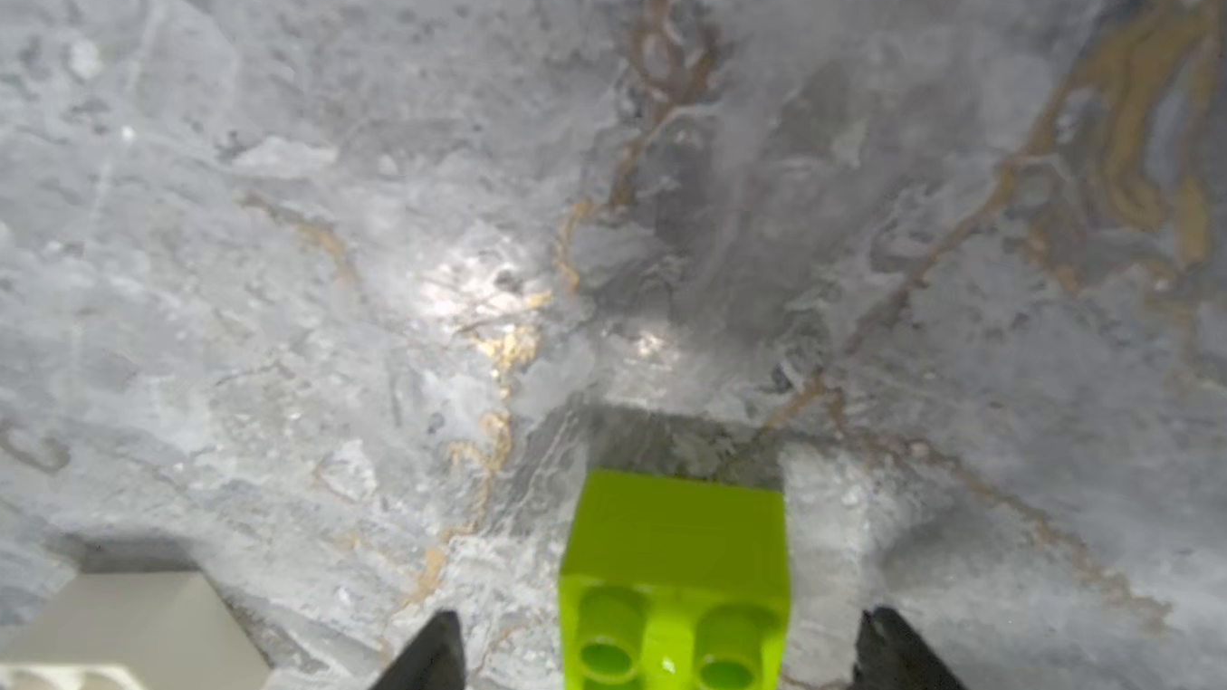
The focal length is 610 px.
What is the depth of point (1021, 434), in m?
0.09
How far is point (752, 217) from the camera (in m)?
0.08
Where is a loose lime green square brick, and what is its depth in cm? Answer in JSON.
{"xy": [671, 586], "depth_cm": 8.0}
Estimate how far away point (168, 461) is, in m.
0.11
